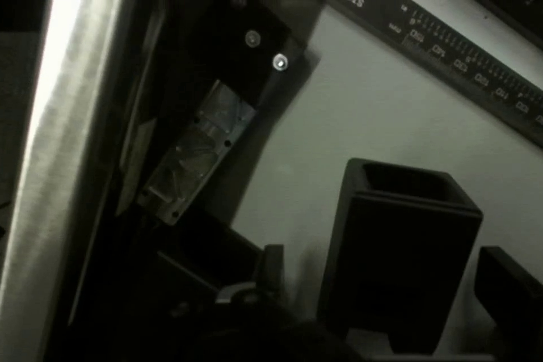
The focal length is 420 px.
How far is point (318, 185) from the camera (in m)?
0.190
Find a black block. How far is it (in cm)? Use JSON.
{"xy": [407, 214], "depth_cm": 14.5}
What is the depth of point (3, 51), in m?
0.899
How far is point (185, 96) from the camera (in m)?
0.167
